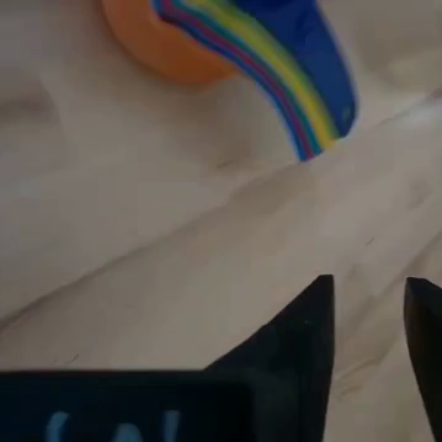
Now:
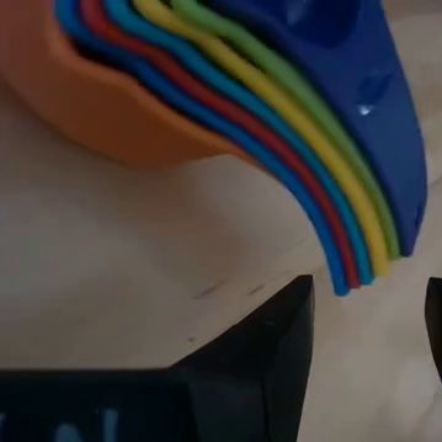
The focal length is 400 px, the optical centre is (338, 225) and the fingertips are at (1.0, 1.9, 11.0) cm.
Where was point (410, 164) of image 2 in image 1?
[335, 74]
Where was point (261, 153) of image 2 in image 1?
[249, 70]
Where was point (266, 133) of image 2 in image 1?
[250, 59]
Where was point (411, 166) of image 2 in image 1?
[336, 76]
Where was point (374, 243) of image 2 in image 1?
[317, 127]
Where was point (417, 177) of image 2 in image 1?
[341, 84]
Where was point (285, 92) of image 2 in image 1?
[254, 35]
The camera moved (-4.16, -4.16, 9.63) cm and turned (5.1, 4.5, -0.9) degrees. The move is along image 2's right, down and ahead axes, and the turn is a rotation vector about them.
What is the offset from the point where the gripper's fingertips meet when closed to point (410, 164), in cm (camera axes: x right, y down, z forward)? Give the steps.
Same point in image 1: (335, 74)
Lens distortion: small
Corrected for the turn = (335, 74) rotated by (-5.1, -4.5, 0.9) degrees = (306, 113)
Disparity in x = 306 - 410 = -104 px
Pixels from centre = 306 - 338 = -32 px
Depth = (focal length × move right - pixels from centre × move ahead) / disparity = (400 × (-4.16) - (-32) × 9.63) / (-104) = (-1664 - (-308.16)) / (-104) = -1355.84 / (-104) = 13.0 cm
Right of the camera = (x - centre x) × depth / focal length = (410 - 338) × 13.0 / 400 = 2.3 cm
Down from the camera = (y - centre y) × depth / focal length = (164 - 225) × 13.0 / 400 = -2.0 cm
From the fingertips = (right, down, depth) - fingertips = (2.3, -2.0, 13.0) - (1.0, 1.9, 11.0) = (1.3, -3.9, 2.0) cm
Between the fingers? no
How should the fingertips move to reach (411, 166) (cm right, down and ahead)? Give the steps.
Same point in image 1: (336, 76)
Lens distortion: small
Corrected for the turn = (336, 76) rotated by (-5.1, -4.5, 0.9) degrees = (307, 115)
Disparity in x = 307 - 411 = -104 px
Pixels from centre = 307 - 338 = -31 px
Depth = (focal length × move right - pixels from centre × move ahead) / disparity = (400 × (-4.16) - (-31) × 9.63) / (-104) = (-1664 - (-298.53)) / (-104) = -1365.47 / (-104) = 13.1 cm
Right of the camera = (x - centre x) × depth / focal length = (411 - 338) × 13.1 / 400 = 2.4 cm
Down from the camera = (y - centre y) × depth / focal length = (166 - 225) × 13.1 / 400 = -1.9 cm
From the fingertips = (right, down, depth) - fingertips = (2.4, -1.9, 13.1) - (1.0, 1.9, 11.0) = (1.4, -3.8, 2.1) cm
Between the fingers? no
